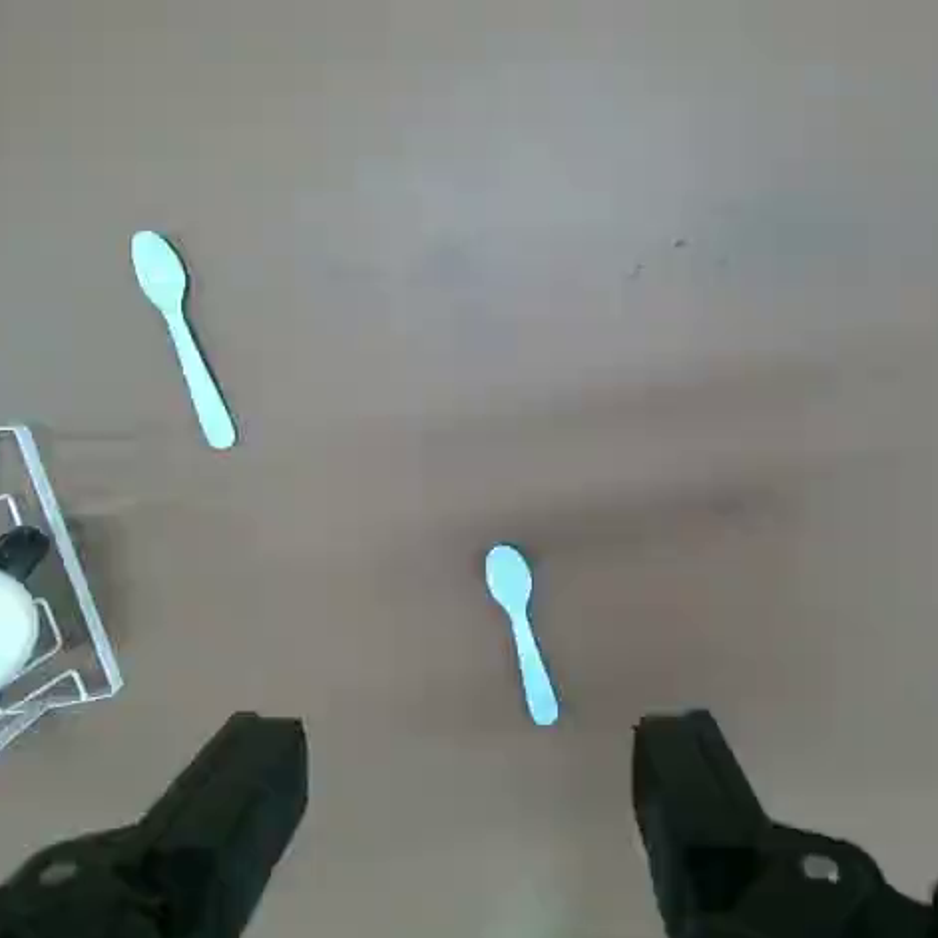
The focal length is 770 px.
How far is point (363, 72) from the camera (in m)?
0.501
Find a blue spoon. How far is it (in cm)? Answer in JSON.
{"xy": [506, 566], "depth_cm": 58.3}
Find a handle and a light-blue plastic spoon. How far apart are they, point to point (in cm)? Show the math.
Handle: at (206, 397), depth ~ 56.3 cm
Light-blue plastic spoon: at (156, 263), depth ~ 53.6 cm
Gap in the image plane ~ 9.4 cm
Depth gap = 56.3 - 53.6 = 2.7 cm
Total distance = sqrt(gap in the image plane**2 + depth gap**2) = sqrt(9.4**2 + 2.7**2) = 9.8 cm
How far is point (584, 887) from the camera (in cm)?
65.3
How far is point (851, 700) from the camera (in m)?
0.596
